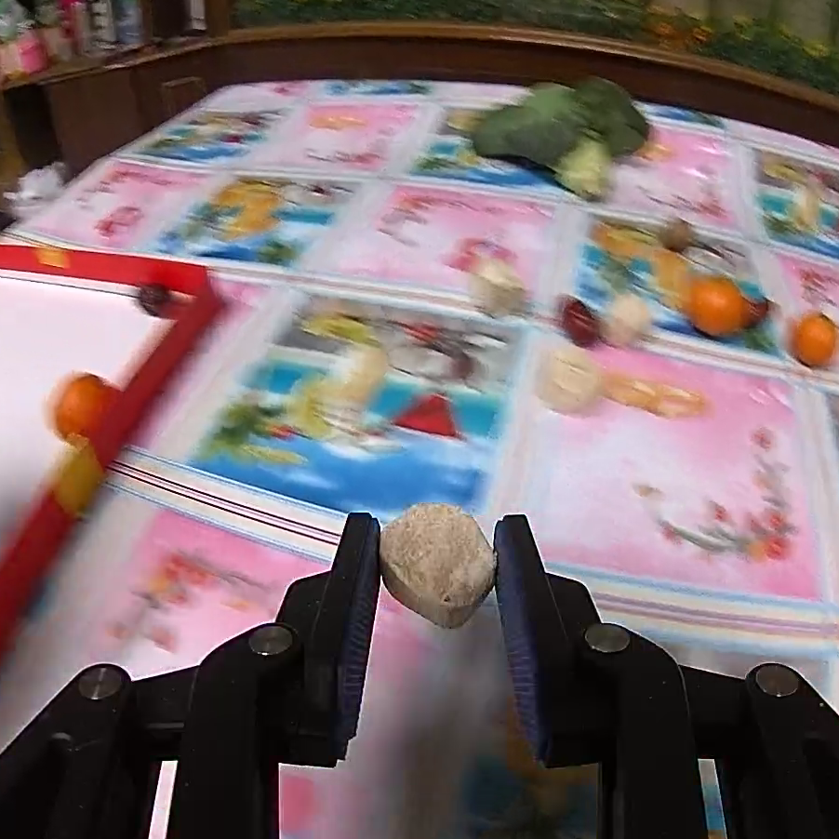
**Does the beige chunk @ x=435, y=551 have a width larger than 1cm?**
yep

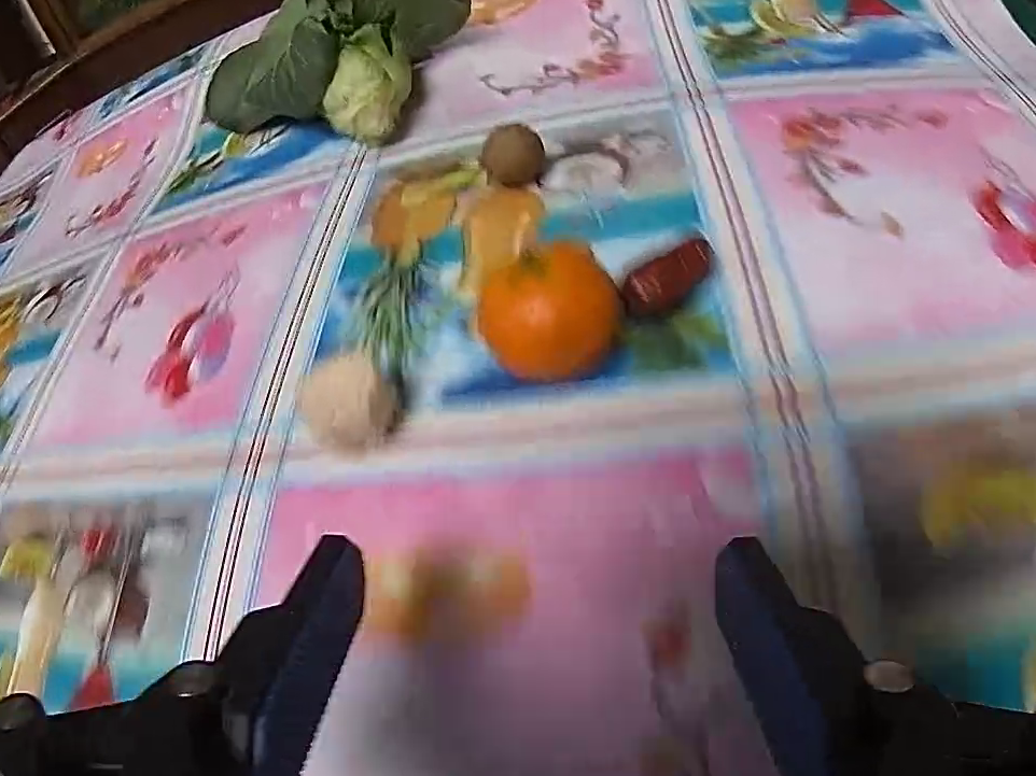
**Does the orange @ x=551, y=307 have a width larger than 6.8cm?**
nope

